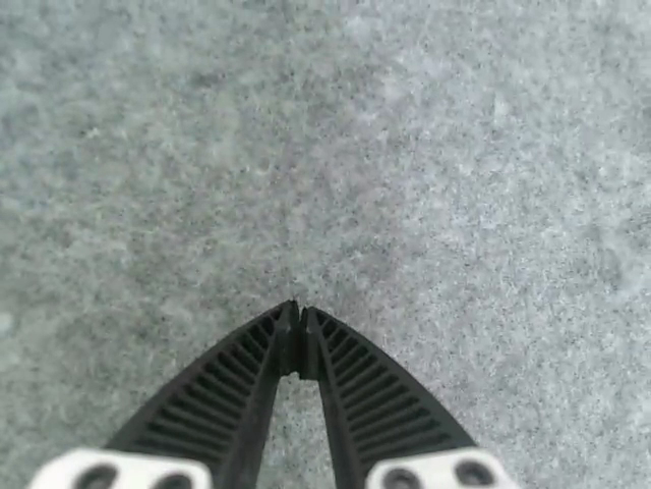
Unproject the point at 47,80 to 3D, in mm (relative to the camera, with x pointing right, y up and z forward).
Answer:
(-80, 45, 127)

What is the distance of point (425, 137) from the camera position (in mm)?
161

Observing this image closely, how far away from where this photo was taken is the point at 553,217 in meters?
0.173

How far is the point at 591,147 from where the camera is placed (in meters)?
0.181

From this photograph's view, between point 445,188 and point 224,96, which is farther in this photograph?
point 445,188

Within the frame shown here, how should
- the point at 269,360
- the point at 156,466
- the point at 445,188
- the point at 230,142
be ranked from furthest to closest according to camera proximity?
the point at 445,188 → the point at 230,142 → the point at 269,360 → the point at 156,466

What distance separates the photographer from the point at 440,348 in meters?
0.155

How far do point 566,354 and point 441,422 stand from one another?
0.346 ft

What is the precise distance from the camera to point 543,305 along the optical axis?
6.63 inches

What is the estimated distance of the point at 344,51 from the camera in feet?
0.506

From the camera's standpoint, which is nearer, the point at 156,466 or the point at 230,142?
the point at 156,466

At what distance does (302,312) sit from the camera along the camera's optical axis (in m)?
0.136

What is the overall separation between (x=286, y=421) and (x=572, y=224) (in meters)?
0.126

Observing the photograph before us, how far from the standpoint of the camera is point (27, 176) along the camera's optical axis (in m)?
0.124

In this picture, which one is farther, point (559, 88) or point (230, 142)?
point (559, 88)

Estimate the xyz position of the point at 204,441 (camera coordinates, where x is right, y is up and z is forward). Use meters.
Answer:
(-0.023, -0.035, 0.083)

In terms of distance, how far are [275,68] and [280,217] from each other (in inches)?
1.88

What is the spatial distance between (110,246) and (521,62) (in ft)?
0.515

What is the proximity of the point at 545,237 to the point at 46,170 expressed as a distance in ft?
0.539

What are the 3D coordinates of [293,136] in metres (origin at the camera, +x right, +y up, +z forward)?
(-0.013, 0.035, 0.147)

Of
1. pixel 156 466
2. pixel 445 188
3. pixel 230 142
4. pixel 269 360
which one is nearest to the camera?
pixel 156 466

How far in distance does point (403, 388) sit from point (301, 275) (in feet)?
0.188

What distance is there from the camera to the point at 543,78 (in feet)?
0.580
